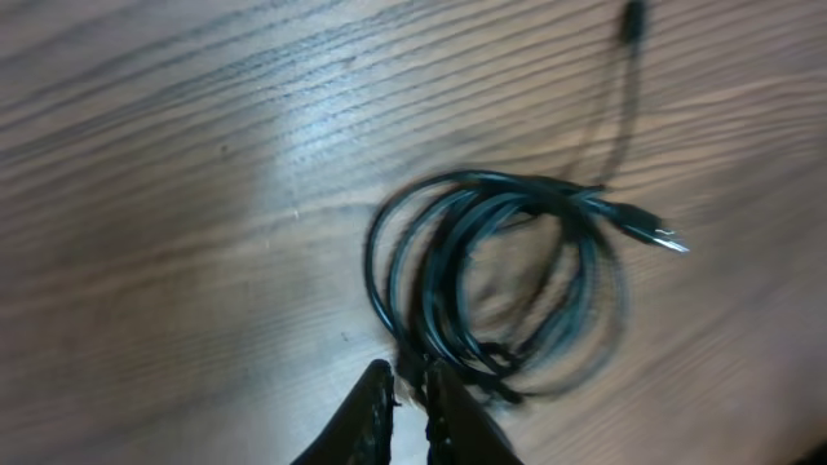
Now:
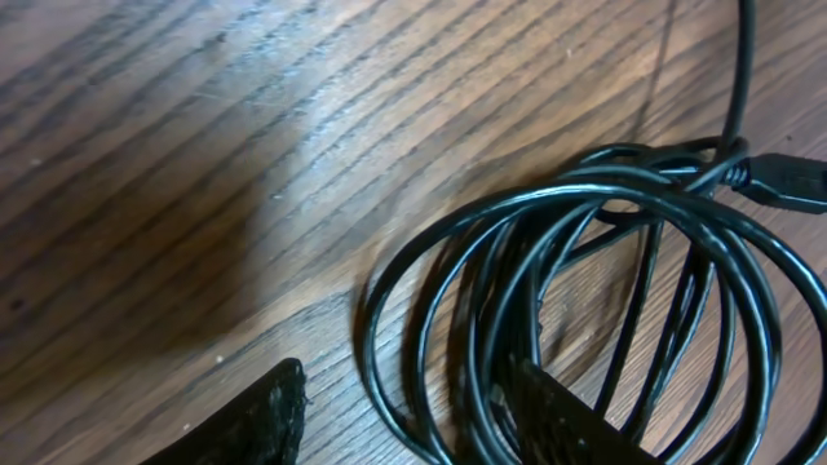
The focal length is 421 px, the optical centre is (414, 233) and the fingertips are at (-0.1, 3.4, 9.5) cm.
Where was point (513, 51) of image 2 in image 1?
[496, 107]
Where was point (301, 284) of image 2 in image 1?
[349, 191]
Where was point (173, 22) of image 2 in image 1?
[336, 46]
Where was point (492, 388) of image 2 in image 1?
[437, 292]
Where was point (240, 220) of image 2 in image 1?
[333, 145]
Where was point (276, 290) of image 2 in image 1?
[335, 188]
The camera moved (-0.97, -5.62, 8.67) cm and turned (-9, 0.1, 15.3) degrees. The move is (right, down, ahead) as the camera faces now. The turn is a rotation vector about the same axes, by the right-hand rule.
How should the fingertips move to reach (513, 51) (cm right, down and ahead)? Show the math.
Same point in image 1: (496, 107)
Lens distortion: small
With the camera's turn undone = (496, 107) rotated by (9, -0.1, -15.3) degrees = (453, 13)
Disparity in x = 453 − 513 = -60 px
Pixels from centre = 453 − 414 = 39 px
Depth = (focal length × move right − pixels from centre × move ahead) / disparity = (421 × (-0.97) − 39 × 8.67) / (-60) = (-408.37 − 338.13) / (-60) = -746.5 / (-60) = 12.4 cm
Right of the camera = (x − centre x) × depth / focal length = (513 − 414) × 12.4 / 421 = 2.9 cm
Down from the camera = (y − centre y) × depth / focal length = (51 − 233) × 12.4 / 421 = -5.4 cm
From the fingertips = (right, down, depth) − fingertips = (2.9, -5.4, 12.4) − (-0.1, 3.4, 9.5) = (3.0, -8.8, 2.9) cm
If I closed now, would that point be between the fingertips? no
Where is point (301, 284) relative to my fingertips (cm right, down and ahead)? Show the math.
Same point in image 1: (349, 191)
Lens distortion: small
With the camera's turn undone = (349, 191) rotated by (9, -0.1, -15.3) degrees = (329, 143)
Disparity in y = 143 − 284 = -141 px
Pixels from centre = 143 − 233 = -90 px
Depth = (focal length × move down − pixels from centre × move ahead) / disparity = (421 × (-5.62) − (-90) × 8.67) / (-141) = (-2366.02 − (-780.3)) / (-141) = -1585.72 / (-141) = 11.2 cm
Right of the camera = (x − centre x) × depth / focal length = (301 − 414) × 11.2 / 421 = -3.0 cm
Down from the camera = (y − centre y) × depth / focal length = (284 − 233) × 11.2 / 421 = 1.4 cm
From the fingertips = (right, down, depth) − fingertips = (-3.0, 1.4, 11.2) − (-0.1, 3.4, 9.5) = (-2.9, -2.0, 1.7) cm
If I closed now, would that point be between the fingertips? no
